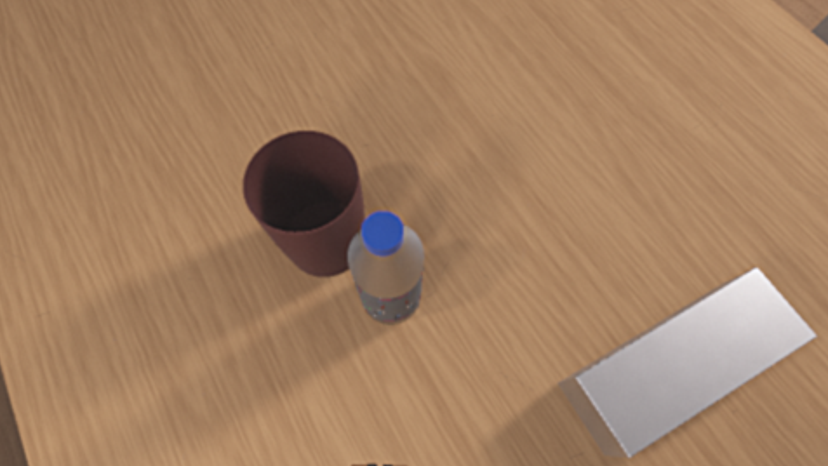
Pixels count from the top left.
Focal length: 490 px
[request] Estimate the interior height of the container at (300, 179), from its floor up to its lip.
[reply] 0.128 meters
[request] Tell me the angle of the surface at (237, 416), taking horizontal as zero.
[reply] 0 degrees
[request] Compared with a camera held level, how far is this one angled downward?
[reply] 67 degrees
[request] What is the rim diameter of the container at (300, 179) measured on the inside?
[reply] 0.095 meters
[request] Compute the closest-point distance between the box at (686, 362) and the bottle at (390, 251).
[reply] 0.151 meters
